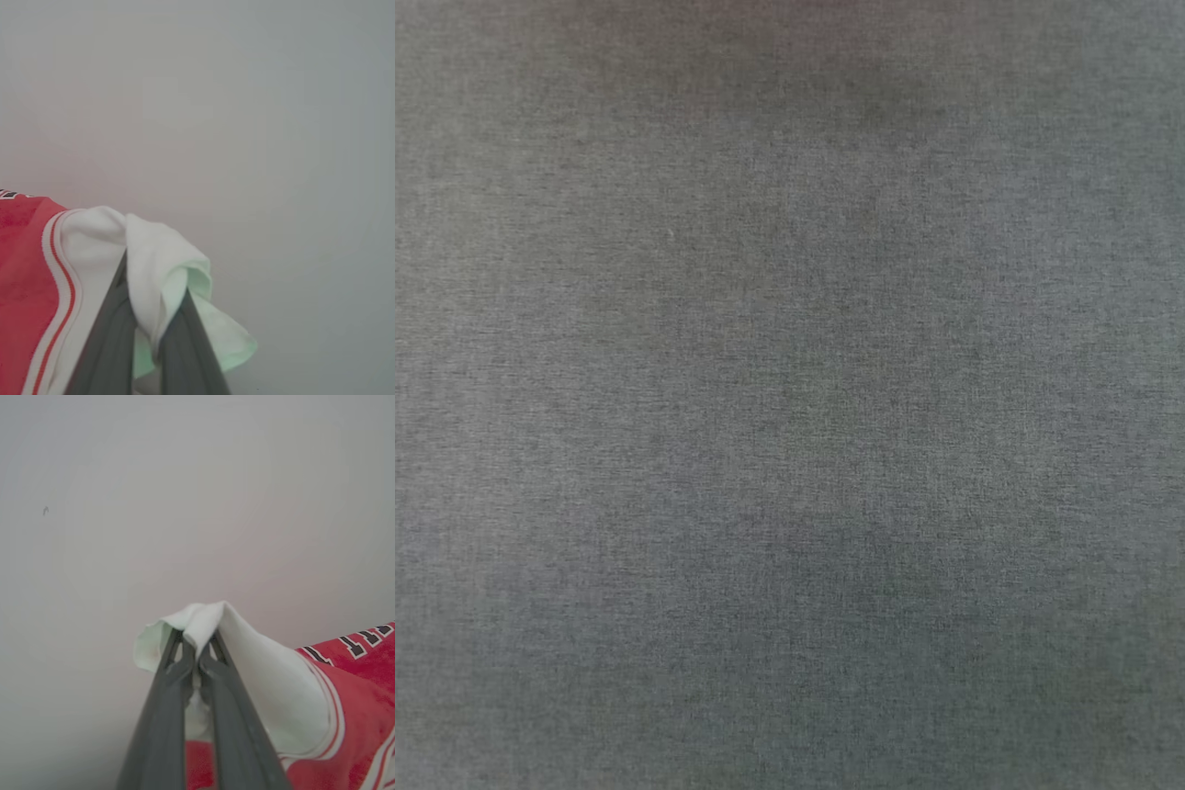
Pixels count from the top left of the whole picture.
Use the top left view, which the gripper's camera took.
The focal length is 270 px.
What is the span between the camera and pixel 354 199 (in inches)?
12.97

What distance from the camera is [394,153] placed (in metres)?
0.295

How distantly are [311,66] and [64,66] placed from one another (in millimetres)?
252

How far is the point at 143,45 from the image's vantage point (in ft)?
0.886

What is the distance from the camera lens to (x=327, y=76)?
10.85 inches

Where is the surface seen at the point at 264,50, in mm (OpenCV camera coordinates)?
(61, -138, 269)

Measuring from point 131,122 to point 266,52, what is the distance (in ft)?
0.513

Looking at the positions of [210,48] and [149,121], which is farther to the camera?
[149,121]

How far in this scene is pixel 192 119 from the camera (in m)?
0.296

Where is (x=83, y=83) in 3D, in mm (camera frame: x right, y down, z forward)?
(-129, -130, 291)

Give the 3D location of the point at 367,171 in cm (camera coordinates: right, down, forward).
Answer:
(16.6, -2.6, 30.6)

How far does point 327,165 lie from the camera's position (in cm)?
30.8

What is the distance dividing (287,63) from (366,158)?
0.120 meters

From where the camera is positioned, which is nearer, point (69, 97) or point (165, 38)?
point (165, 38)

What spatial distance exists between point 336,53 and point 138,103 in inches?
7.59

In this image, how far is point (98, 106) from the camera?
1.019 feet

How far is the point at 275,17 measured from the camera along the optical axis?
0.862ft

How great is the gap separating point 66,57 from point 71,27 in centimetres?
3.0

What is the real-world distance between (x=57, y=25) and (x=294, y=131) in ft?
0.887

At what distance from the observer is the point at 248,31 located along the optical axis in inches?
10.43

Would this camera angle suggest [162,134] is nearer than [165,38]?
No
